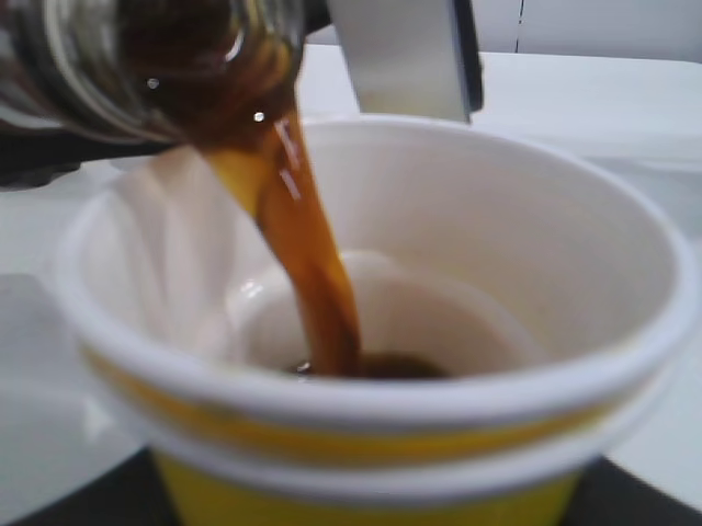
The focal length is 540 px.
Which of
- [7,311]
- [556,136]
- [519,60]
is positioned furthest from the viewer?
[519,60]

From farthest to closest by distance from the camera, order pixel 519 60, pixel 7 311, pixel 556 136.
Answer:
1. pixel 519 60
2. pixel 556 136
3. pixel 7 311

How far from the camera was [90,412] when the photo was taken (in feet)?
0.592

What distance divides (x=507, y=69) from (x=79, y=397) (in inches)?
17.59

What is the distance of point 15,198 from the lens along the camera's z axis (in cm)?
31.0

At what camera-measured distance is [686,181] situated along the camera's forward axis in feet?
1.005

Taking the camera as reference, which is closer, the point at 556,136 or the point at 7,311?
the point at 7,311

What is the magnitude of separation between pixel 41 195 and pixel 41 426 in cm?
18.1

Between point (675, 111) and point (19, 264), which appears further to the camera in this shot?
point (675, 111)

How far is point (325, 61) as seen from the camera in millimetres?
540

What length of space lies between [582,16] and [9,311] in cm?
58.1

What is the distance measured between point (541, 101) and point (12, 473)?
1.325 feet

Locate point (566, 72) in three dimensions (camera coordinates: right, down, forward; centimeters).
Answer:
(19.2, -15.3, 48.4)

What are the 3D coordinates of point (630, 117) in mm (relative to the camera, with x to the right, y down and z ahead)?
(199, -91, 388)

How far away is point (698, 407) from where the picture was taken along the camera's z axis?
0.591ft

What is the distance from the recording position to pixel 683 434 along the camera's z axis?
0.172m

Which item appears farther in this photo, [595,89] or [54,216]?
[595,89]

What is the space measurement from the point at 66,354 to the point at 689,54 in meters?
0.636

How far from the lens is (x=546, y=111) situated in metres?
0.404

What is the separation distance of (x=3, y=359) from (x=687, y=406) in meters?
0.242

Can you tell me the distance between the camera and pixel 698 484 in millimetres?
157

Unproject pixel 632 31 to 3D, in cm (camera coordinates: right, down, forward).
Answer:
(29.4, -22.4, 57.0)

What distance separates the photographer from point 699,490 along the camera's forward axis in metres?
0.156
